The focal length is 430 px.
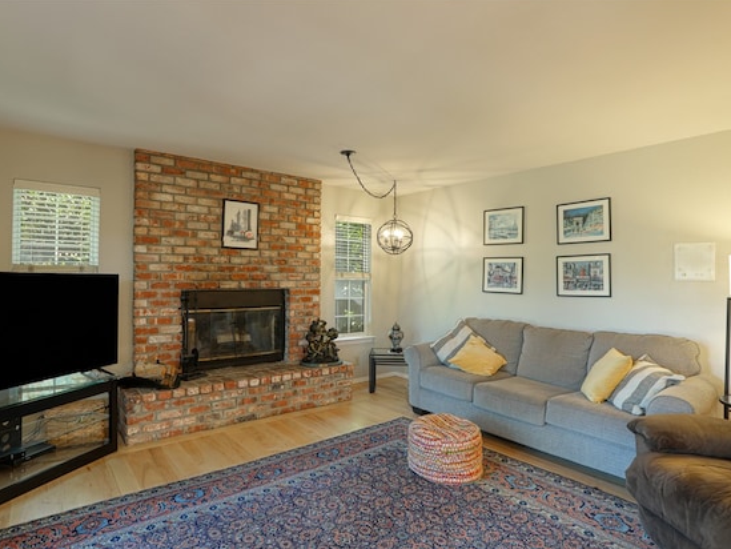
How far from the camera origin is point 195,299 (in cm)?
412

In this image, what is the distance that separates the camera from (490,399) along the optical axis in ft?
11.8

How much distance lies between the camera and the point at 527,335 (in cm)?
415

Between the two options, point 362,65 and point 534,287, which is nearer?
point 362,65

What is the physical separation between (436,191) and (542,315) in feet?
6.55

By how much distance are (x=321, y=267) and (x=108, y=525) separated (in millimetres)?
3388

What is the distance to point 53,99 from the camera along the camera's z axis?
2.72 m

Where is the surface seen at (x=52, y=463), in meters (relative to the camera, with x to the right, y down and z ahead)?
(-2.15, 1.29, 2.95)

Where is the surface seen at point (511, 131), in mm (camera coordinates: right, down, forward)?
(1097, -1074, 3279)

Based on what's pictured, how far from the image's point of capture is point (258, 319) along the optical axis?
462 cm

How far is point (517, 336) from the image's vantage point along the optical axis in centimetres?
426

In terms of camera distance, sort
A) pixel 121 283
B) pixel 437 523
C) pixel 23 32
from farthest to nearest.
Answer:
1. pixel 121 283
2. pixel 437 523
3. pixel 23 32

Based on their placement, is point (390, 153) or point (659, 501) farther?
point (390, 153)

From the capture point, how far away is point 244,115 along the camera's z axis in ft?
9.75

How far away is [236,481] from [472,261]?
11.1ft

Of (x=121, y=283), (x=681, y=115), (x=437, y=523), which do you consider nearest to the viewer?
(x=437, y=523)

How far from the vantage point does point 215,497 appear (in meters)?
2.65

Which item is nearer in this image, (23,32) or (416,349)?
(23,32)

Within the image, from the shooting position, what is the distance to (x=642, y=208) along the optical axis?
368 cm

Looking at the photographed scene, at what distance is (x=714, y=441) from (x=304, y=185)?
13.6ft

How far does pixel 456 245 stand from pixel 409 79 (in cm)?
302

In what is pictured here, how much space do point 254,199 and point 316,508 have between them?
122 inches

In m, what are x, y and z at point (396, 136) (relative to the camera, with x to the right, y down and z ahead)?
(0.24, -1.07, 3.39)
